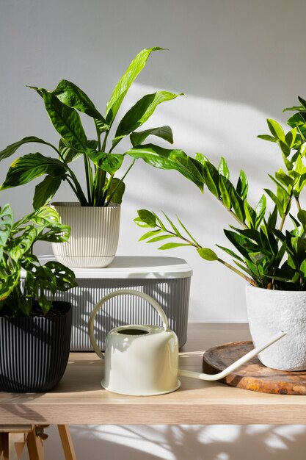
Query: Is the white ribbed ceramic pot @ <88, 235> more than 7 centimeters wide, edge to edge? Return a boolean.
Result: true
Query: Give me the width of the watering can handle, please.
Result: 13 centimeters, roughly.
Query: Estimate the true distance between the cream watering can @ <149, 355> and the white ribbed ceramic pot @ <88, 235>.
Result: Just about 32 centimeters.
Query: The cream watering can less wide than 7 centimeters? Return a boolean.
Result: false
Query: Report the longest visible dimension of the cream watering can.
Result: Around 33 centimeters long.
